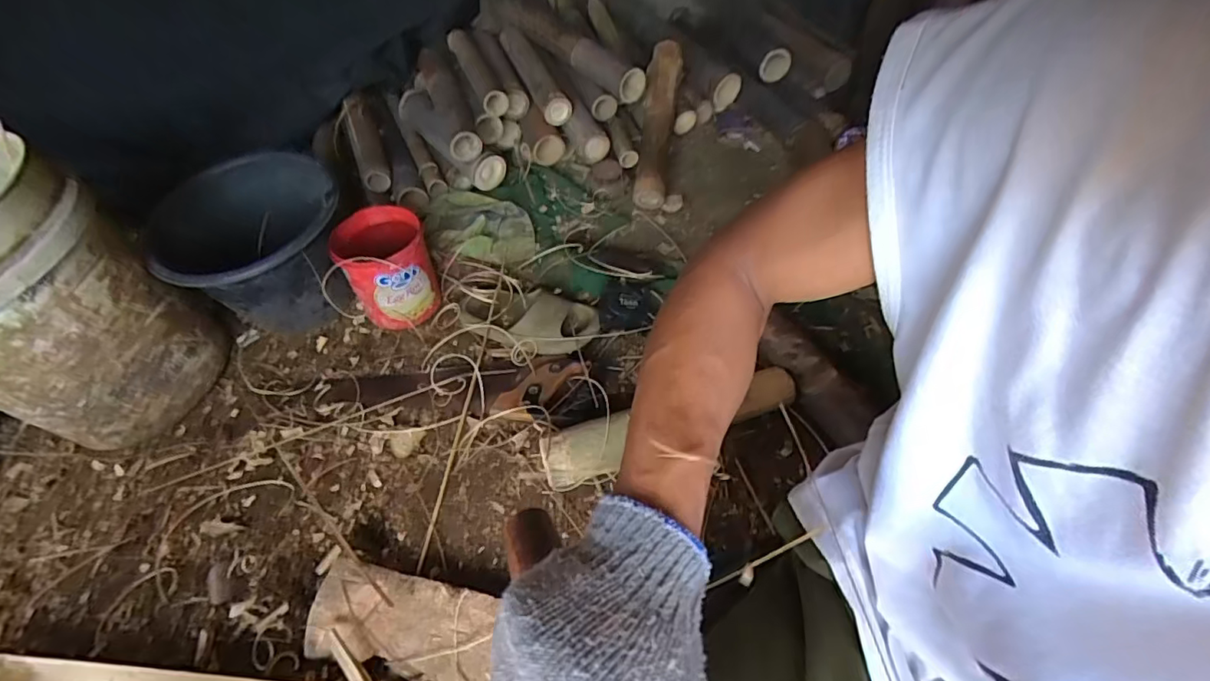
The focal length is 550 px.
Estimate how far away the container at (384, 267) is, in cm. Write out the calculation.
Edges: (366, 207), (402, 329)
Actual size ~ 21.4 cm
Size in the image = sqrt((402 - 366)**2 + (329 - 207)**2) = 127 px
Depth = focal length * actual size / size in the image = 550 * 21.4 / 127 = 92.7 cm
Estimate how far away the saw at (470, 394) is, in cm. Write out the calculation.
Edges: (327, 387), (590, 386)
Actual size ~ 40.9 cm
Size in the image = sqrt((590 - 327)**2 + (387 - 386)**2) = 263 px
Depth = focal length * actual size / size in the image = 550 * 40.9 / 263 = 85.5 cm
